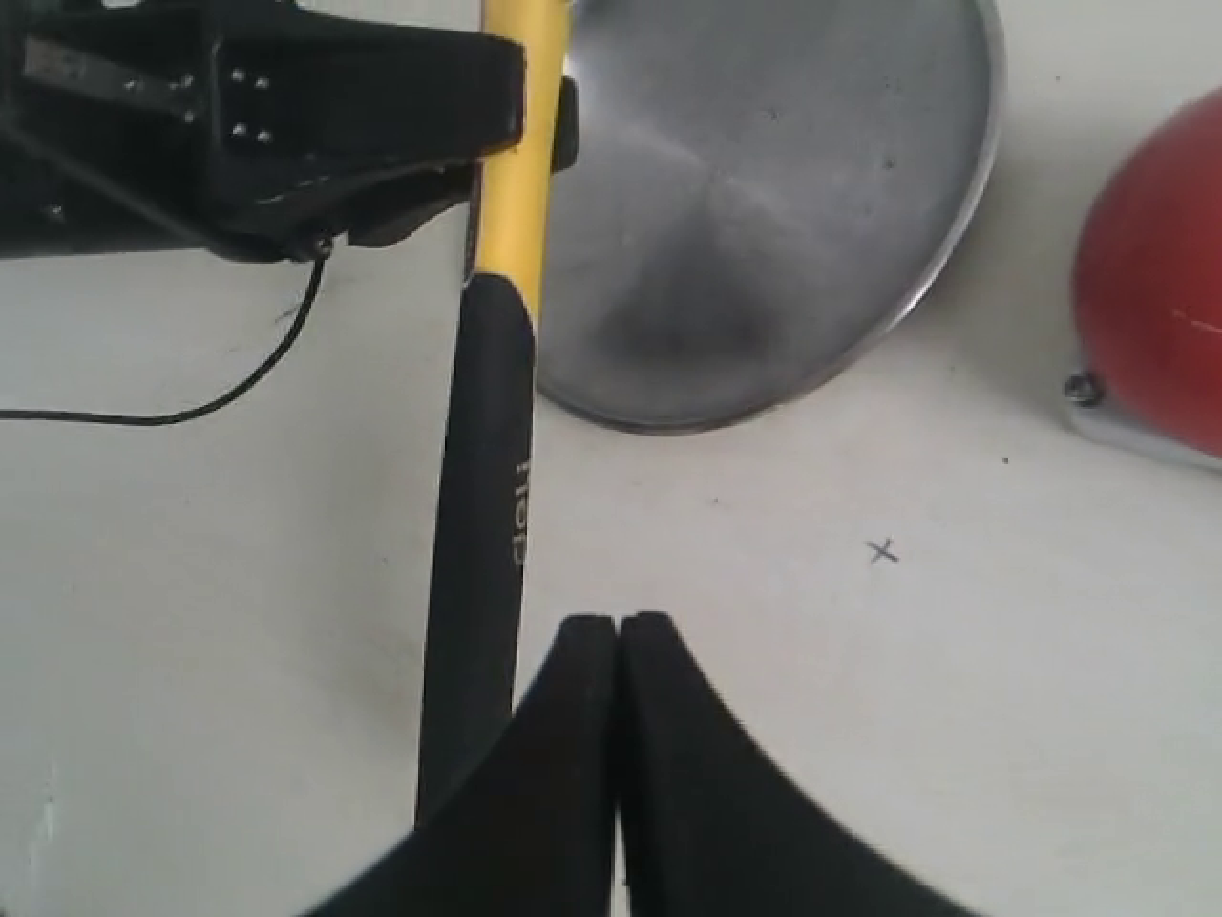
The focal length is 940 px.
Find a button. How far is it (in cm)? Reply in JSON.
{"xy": [1156, 287], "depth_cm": 19.8}
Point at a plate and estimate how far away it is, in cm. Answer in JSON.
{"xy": [802, 172], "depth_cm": 31.7}
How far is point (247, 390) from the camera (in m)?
0.477
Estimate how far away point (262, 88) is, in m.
0.175
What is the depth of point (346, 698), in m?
0.389
